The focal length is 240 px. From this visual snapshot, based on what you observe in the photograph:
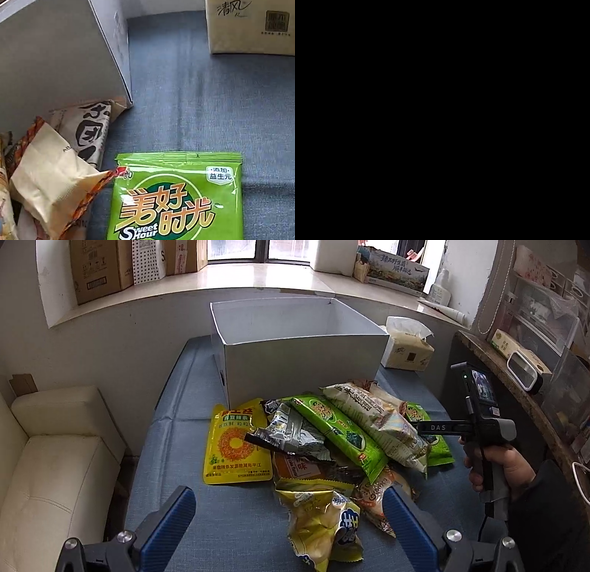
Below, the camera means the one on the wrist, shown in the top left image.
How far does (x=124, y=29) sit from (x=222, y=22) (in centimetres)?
13.4

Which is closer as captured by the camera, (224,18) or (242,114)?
(242,114)

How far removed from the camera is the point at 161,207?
0.380 feet

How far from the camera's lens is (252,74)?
0.677 feet

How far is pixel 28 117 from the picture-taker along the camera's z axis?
19.8 cm

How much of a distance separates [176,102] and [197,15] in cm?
19.7

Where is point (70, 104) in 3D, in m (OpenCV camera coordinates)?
(-0.066, -0.016, 0.197)

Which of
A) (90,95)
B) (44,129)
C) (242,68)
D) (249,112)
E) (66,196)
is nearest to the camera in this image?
(66,196)

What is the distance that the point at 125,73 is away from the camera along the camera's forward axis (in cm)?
21.2

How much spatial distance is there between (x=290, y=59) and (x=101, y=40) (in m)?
0.186

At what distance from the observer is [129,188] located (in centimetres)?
12.5

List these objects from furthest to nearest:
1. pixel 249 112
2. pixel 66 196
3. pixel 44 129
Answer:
pixel 249 112 → pixel 44 129 → pixel 66 196

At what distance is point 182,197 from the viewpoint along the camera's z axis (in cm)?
11.8

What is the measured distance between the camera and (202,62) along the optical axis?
9.24 inches

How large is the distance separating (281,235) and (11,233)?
0.503 feet

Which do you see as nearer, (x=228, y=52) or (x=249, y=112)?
(x=249, y=112)

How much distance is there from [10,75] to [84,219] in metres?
0.127

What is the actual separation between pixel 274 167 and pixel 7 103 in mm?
215

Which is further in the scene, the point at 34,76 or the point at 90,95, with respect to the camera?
the point at 90,95

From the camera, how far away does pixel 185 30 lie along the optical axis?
297 millimetres

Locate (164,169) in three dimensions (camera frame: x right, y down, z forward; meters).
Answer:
(0.010, 0.028, 0.131)

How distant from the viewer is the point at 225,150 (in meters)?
0.154

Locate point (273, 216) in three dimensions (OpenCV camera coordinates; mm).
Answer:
(72, 53, 114)
